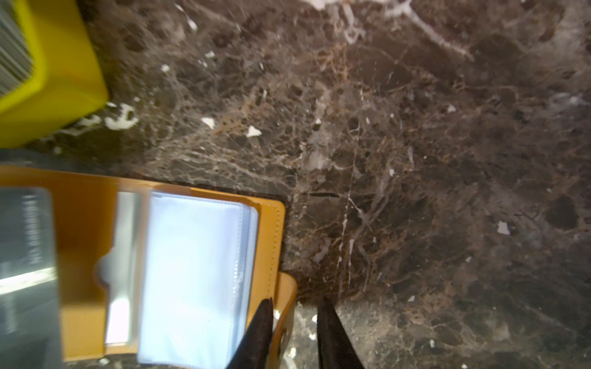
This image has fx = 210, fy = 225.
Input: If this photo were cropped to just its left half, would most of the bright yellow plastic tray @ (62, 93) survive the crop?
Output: Yes
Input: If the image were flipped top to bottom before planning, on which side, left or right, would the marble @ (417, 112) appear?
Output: Right
